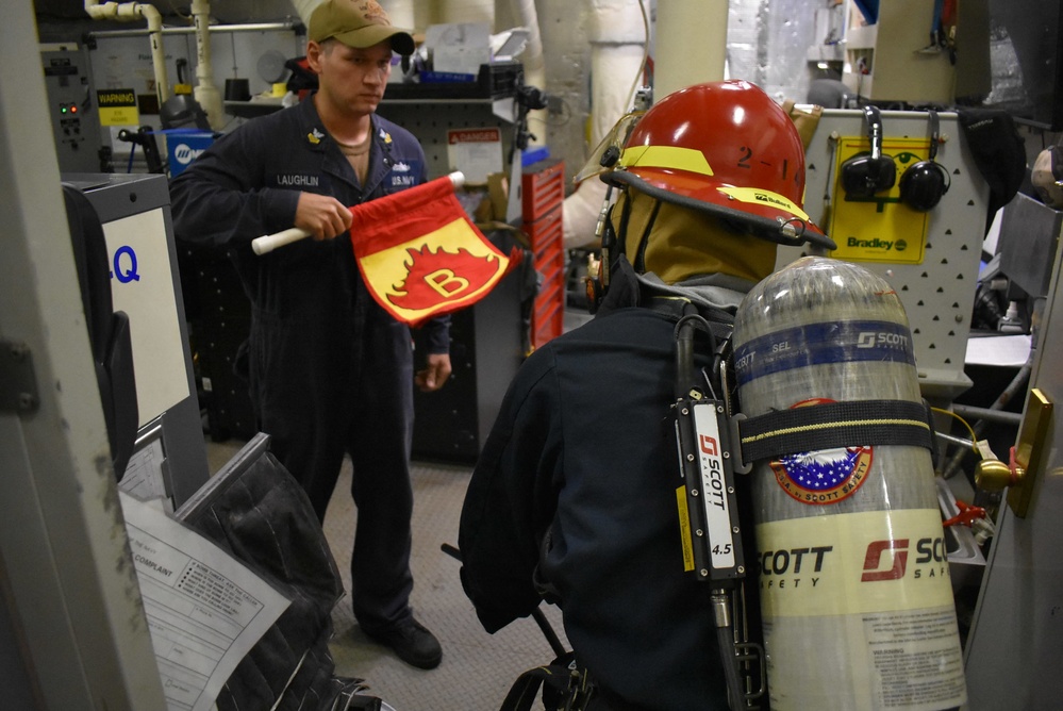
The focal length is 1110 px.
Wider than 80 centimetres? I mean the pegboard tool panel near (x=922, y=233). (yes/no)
No

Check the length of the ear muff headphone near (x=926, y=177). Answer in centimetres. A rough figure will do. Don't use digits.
Eighteen centimetres

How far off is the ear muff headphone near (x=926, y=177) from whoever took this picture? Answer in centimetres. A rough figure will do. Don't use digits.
One hundred ninety-six centimetres

